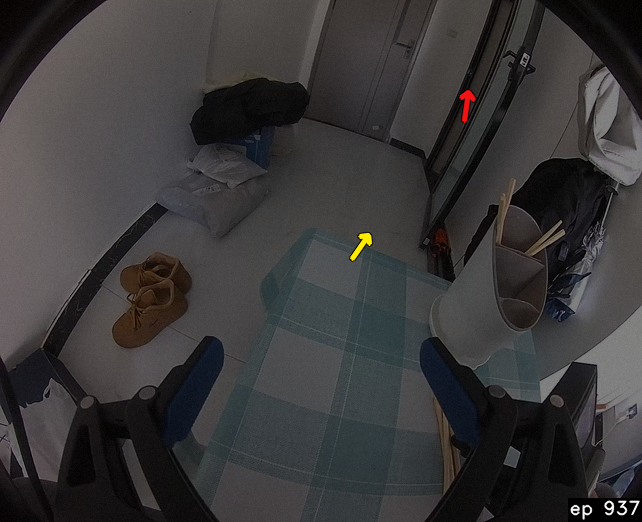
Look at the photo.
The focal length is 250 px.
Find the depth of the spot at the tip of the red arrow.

126.7 centimeters

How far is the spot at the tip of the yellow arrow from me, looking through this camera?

108.9 centimeters

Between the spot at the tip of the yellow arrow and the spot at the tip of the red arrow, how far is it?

154.3 centimeters

